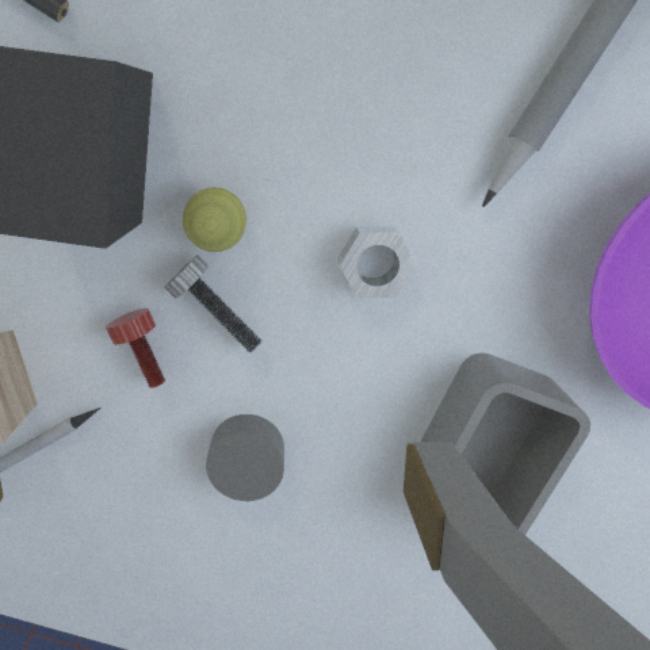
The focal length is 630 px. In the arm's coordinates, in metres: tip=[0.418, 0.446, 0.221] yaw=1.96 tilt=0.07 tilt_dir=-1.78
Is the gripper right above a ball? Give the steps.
Ball: pixel (214, 220)
Spot straight below the gripper: (261, 237)
Offset right in the picture ≈ -0.020 m
Offset up in the picture ≈ 0.014 m
Picture right, in the arm's axes = (cos(yaw), sin(yaw)) = (cos(1.96), sin(1.96)) = (-0.379, 0.925)
Picture up, in the arm's axes = (-sin(yaw), cos(yaw)) = (-0.925, -0.379)
Move = offset right * picture right + offset up * picture up = -0.020 * (-0.379, 0.925) + 0.014 * (-0.925, -0.379) = (-0.005, -0.024) m
Goal = tip + move = (0.418, 0.446) + (-0.005, -0.024) = (0.413, 0.422) m
Length of the move = sqrt((-0.005)^2 + (-0.024)^2) = 0.025 m
Lined up (within 0.02 m)? 0.025 >= 0.02, so no
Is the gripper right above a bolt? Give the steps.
Bolt: pixel (211, 302)
Spot straight below the gripper: (261, 237)
Offset right in the picture ≈ -0.024 m
Offset up in the picture ≈ -0.030 m
Picture right, in the arm's axes = (cos(yaw), sin(yaw)) = (cos(1.96), sin(1.96)) = (-0.379, 0.925)
Picture up, in the arm's axes = (-sin(yaw), cos(yaw)) = (-0.925, -0.379)
Move = offset right * picture right + offset up * picture up = -0.024 * (-0.379, 0.925) + (-0.030) * (-0.925, -0.379) = (0.037, -0.011) m
Goal = tip + move = (0.418, 0.446) + (0.037, -0.011) = (0.455, 0.435) m
Length of the move = sqrt(0.037^2 + (-0.011)^2) = 0.039 m
Lined up (within 0.02 m)? 0.039 >= 0.02, so no
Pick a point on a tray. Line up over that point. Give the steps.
Tray: pixel (511, 432)
Spot straight below the gripper: (261, 237)
Offset right in the picture ≈ 0.135 m
Offset up in the picture ≈ -0.106 m
Picture right, in the arm's axes = (cos(yaw), sin(yaw)) = (cos(1.96), sin(1.96)) = (-0.379, 0.925)
Picture up, in the arm's axes = (-sin(yaw), cos(yaw)) = (-0.925, -0.379)
Move = offset right * picture right + offset up * picture up = 0.135 * (-0.379, 0.925) + (-0.106) * (-0.925, -0.379) = (0.047, 0.165) m
Goal = tip + move = (0.418, 0.446) + (0.047, 0.165) = (0.465, 0.611) m
Length of the move = sqrt(0.047^2 + 0.165^2) = 0.172 m
Lined up to begin with (within 0.02 m)? 0.172 >= 0.02, so no
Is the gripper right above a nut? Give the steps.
Nut: pixel (386, 280)
Spot straight below the gripper: (261, 237)
Offset right in the picture ≈ 0.062 m
Offset up in the picture ≈ -0.020 m
Picture right, in the arm's axes = (cos(yaw), sin(yaw)) = (cos(1.96), sin(1.96)) = (-0.379, 0.925)
Picture up, in the arm's axes = (-sin(yaw), cos(yaw)) = (-0.925, -0.379)
Move = offset right * picture right + offset up * picture up = 0.062 * (-0.379, 0.925) + (-0.020) * (-0.925, -0.379) = (-0.005, 0.065) m
Goal = tip + move = (0.418, 0.446) + (-0.005, 0.065) = (0.413, 0.511) m
Length of the move = sqrt((-0.005)^2 + 0.065^2) = 0.065 m
Lined up (within 0.02 m)? 0.065 >= 0.02, so no
